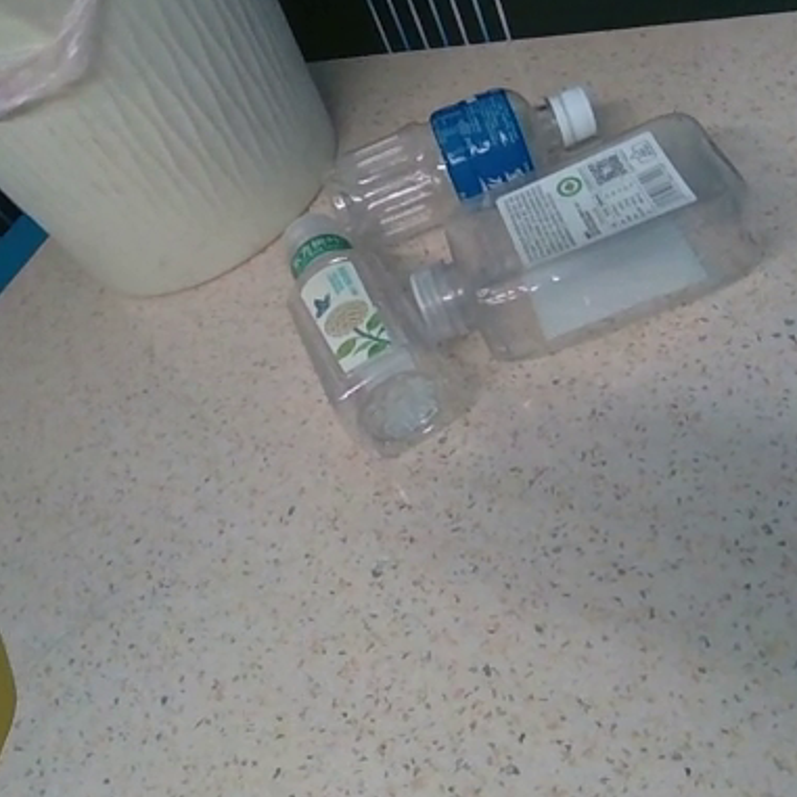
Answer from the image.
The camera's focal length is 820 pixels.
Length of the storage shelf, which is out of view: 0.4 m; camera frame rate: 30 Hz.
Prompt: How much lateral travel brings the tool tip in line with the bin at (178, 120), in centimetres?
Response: 13.4 left

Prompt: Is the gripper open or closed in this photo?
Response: Cannot be determined from this view

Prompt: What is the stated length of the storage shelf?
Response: 0.4 m

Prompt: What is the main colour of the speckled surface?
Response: The speckled surface is mainly pale pinkish beige.

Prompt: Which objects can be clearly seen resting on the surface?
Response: Three clear plastic bottles and a bin

